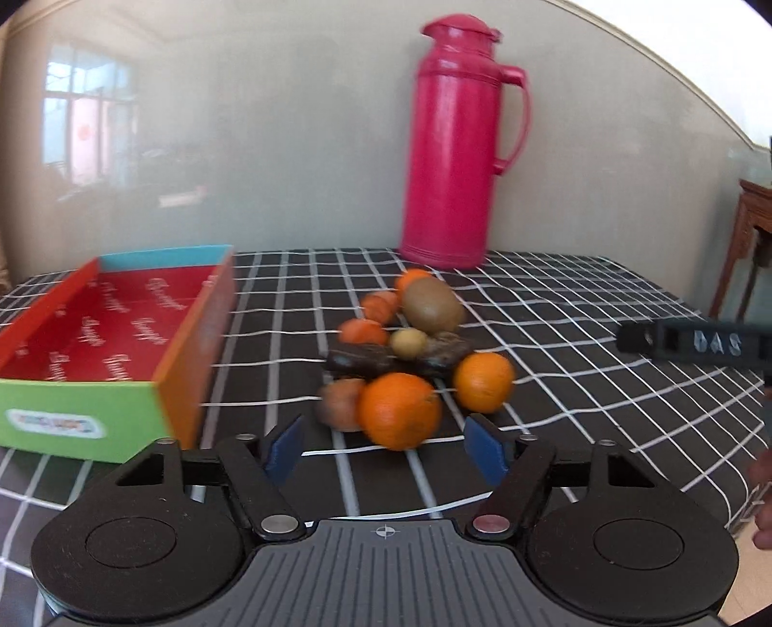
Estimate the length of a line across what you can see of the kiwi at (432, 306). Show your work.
True size ~ 4.7 cm
Edge pixels: (408, 323), (454, 293)
Size in the image = sqrt((454 - 408)**2 + (323 - 293)**2) = 55 px
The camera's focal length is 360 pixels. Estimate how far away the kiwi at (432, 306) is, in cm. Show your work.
Depth = focal length * true size / size in the image = 360 * 4.7 / 55 = 30.8 cm
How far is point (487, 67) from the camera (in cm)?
36.8
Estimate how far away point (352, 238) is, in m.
0.565
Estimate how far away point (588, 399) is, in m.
0.241
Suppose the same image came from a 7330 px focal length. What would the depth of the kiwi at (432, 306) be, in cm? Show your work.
Depth = focal length * true size / size in the image = 7330 * 4.7 / 55 = 626.4 cm
